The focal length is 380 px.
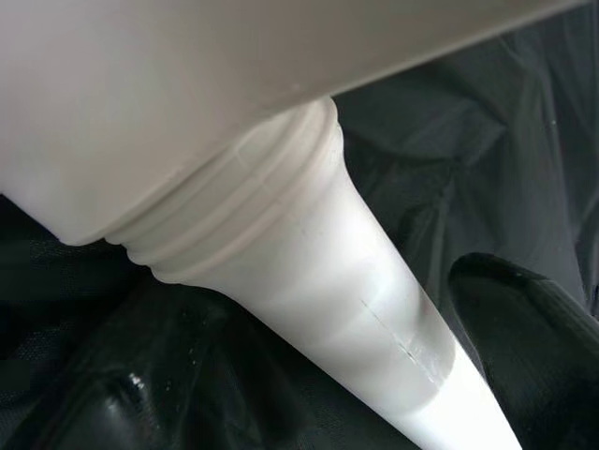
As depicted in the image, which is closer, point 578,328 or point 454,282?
point 578,328

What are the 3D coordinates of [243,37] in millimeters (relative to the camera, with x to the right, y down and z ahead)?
(-11, -34, 69)

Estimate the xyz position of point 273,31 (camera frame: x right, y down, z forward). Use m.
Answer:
(-0.006, -0.035, 0.069)

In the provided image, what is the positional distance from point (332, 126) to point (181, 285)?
0.038 metres

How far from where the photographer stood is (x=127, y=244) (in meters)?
0.066

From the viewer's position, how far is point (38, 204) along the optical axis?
6.3 cm

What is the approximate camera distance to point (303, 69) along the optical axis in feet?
0.228

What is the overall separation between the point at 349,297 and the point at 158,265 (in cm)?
3.7

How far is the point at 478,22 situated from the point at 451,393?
0.085 meters

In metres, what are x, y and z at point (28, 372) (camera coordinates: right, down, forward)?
(-0.062, 0.033, 0.084)

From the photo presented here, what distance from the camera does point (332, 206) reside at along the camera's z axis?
0.068 m

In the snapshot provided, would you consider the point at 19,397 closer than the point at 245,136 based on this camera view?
No

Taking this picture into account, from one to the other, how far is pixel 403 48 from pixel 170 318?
2.49 inches

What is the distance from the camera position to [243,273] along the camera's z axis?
6.9 cm

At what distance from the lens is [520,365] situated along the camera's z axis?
7.0 centimetres

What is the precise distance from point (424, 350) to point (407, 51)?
67mm

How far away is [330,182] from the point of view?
6.7 centimetres

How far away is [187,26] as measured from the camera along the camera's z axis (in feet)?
0.224

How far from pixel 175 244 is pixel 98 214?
0.51 inches

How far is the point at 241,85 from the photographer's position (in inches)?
2.60
